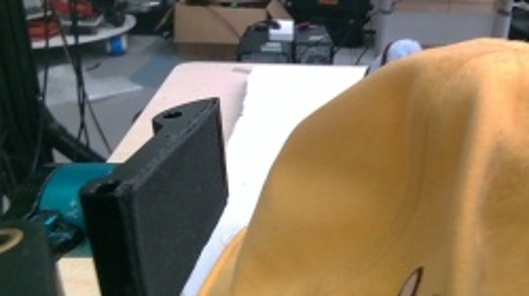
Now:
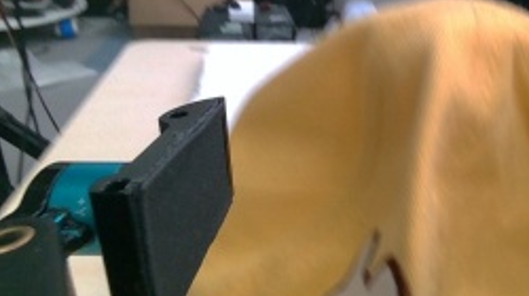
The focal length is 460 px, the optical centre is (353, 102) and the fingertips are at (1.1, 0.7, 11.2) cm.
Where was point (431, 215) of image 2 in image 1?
[474, 257]
